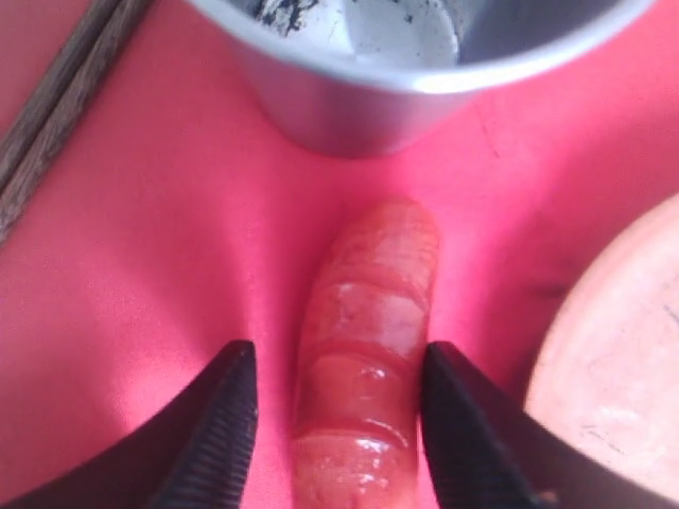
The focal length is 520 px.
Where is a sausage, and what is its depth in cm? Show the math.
Position in the image: (366, 318)
Opposite edges: (300, 349), (421, 359)
Apparent size = sqrt((421 - 300)^2 + (359 - 349)^2) = 121 px
Actual size ≈ 2.7 cm
Depth = focal length * actual size / apparent size = 520 * 2.7 / 121 = 11.6 cm
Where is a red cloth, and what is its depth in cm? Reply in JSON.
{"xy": [171, 239], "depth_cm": 13.3}
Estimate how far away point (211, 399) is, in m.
0.09
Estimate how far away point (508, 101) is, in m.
0.14
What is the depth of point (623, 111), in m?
0.14
